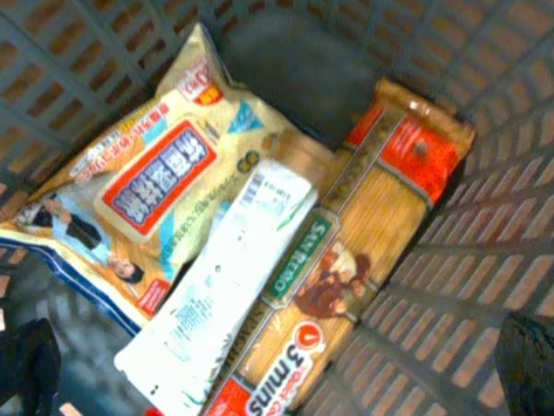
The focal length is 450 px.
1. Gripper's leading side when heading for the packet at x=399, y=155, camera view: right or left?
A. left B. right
B
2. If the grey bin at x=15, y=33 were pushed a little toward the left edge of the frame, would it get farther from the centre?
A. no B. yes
B
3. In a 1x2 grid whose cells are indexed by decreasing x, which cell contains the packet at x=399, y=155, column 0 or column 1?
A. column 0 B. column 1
A
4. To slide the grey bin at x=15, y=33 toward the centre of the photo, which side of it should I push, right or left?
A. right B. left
B
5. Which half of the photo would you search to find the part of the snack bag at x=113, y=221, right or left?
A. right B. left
B
